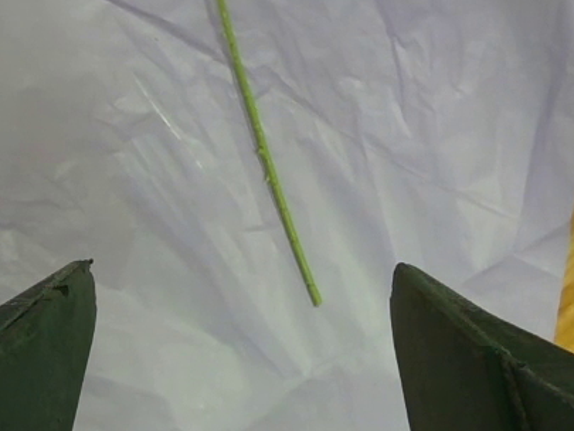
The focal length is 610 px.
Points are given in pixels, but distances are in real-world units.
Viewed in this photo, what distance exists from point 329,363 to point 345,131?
0.160 metres

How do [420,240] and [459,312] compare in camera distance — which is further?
[420,240]

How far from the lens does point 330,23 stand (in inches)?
17.56

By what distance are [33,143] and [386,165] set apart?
241mm

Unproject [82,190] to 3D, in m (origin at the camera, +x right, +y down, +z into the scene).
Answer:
(-0.118, -0.014, 0.345)

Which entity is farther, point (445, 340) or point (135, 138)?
point (135, 138)

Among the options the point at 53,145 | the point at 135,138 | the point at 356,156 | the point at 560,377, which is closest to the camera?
the point at 560,377

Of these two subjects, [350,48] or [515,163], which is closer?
[350,48]

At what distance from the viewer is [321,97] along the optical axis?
1.415ft

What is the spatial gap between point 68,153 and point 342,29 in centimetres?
22.0

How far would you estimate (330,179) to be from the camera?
1.394ft

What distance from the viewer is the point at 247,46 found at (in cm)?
41.3

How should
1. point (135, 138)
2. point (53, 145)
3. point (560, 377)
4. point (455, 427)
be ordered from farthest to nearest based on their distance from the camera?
point (135, 138), point (53, 145), point (455, 427), point (560, 377)

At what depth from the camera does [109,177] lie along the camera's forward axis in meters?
0.354

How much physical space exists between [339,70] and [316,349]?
0.645 ft

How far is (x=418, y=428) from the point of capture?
0.128 metres

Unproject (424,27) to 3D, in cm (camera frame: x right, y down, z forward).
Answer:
(10.6, -14.6, 48.0)

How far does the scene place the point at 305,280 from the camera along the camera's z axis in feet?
1.320

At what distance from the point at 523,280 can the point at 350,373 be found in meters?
0.165

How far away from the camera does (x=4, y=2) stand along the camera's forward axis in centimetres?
34.4

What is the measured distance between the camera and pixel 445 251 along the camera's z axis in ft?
1.501

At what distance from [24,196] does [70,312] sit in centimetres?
23.0

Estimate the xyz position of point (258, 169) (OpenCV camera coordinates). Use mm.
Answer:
(-19, -30, 401)
